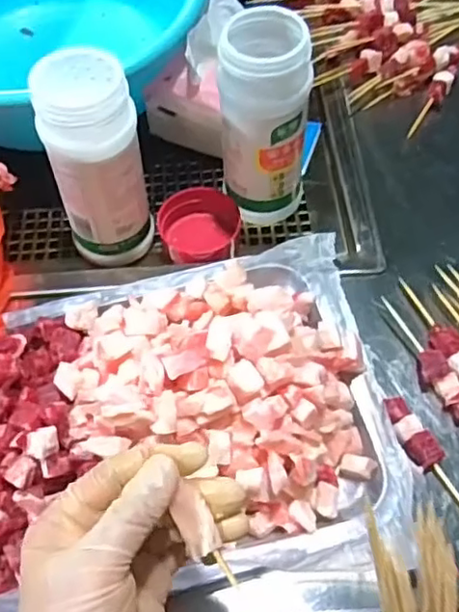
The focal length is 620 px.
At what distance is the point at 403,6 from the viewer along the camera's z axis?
0.576m

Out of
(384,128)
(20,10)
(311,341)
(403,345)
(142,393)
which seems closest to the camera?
(142,393)

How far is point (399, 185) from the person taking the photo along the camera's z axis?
516 mm

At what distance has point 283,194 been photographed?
48.1 centimetres

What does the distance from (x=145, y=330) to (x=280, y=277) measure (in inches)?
4.58

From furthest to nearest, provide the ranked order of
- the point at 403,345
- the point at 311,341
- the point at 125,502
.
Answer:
the point at 403,345 → the point at 311,341 → the point at 125,502

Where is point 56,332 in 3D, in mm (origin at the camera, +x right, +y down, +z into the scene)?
(-118, 18, 415)

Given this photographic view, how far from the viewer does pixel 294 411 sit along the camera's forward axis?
367mm

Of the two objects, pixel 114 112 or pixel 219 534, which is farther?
pixel 114 112

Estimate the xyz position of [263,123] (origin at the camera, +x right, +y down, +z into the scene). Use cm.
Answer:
(2.3, -12.4, 42.3)

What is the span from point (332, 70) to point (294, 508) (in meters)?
0.391

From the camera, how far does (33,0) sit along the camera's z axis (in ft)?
2.069

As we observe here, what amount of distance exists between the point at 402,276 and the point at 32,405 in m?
0.281

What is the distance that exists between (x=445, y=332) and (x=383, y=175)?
15.5cm

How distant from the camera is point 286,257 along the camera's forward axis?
45.2 cm

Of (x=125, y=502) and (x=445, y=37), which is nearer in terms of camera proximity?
(x=125, y=502)

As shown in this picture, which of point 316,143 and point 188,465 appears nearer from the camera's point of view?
point 188,465

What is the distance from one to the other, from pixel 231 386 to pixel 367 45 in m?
0.369

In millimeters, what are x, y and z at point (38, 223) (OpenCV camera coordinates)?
(-163, -71, 520)

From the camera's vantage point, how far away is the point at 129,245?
1.580 ft

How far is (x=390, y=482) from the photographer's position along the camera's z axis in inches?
14.77

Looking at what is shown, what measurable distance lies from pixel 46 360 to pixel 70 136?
0.478ft

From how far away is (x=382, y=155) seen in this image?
1.735 ft
